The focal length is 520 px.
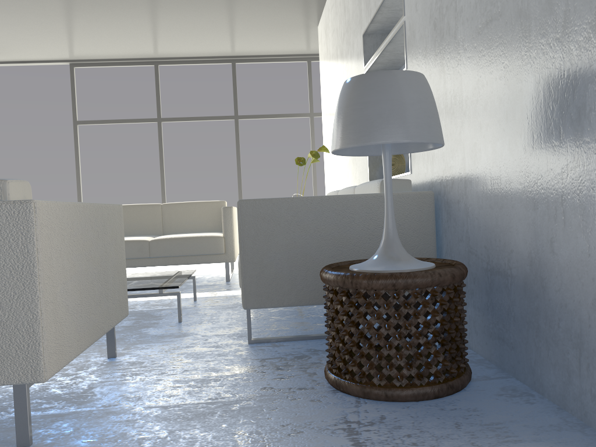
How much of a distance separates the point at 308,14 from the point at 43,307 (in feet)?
15.3

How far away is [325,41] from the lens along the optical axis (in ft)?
16.6

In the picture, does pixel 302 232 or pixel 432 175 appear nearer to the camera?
pixel 302 232

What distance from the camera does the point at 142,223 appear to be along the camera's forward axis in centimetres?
456

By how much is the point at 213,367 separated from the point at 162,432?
52cm

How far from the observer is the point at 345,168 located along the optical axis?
4310 mm

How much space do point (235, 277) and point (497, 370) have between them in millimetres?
2915

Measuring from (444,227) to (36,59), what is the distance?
5934 mm

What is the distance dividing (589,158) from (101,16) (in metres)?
4.98

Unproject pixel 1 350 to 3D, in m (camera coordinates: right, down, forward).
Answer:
(-0.70, 0.30, 1.22)

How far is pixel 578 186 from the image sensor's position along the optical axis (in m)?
1.20

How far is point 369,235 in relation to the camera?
6.84 feet

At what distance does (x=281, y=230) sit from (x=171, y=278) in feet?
3.54

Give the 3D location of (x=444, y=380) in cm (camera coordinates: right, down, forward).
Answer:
(41, 44, 144)

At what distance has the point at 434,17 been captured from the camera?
81.9 inches

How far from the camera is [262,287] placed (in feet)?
6.74

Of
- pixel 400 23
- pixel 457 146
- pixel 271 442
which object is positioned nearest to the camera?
pixel 271 442

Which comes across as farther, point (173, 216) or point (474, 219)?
point (173, 216)

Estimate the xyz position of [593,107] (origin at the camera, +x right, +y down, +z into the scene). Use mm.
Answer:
(652, -256, 1139)

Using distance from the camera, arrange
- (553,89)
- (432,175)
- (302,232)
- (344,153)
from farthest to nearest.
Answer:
1. (432,175)
2. (302,232)
3. (344,153)
4. (553,89)

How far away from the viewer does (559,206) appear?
50.7 inches

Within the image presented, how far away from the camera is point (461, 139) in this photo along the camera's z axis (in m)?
1.87

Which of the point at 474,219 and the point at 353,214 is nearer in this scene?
the point at 474,219
